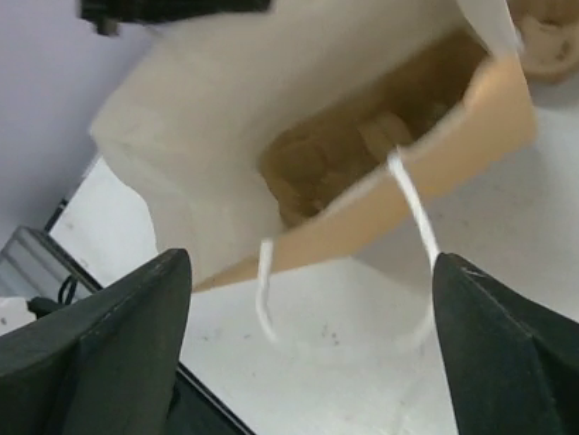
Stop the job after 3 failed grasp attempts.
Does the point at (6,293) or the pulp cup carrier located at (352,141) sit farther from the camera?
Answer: point at (6,293)
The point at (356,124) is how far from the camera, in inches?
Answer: 18.2
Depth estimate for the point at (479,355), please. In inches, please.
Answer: 4.2
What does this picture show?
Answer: A gripper's dark fingers with thin white tips are near an open tan and white container with brown molded shapes inside, on a pale surface.
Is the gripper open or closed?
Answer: It is open
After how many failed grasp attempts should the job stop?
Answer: 3 failed attempts
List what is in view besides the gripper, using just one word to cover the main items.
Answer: Packaging
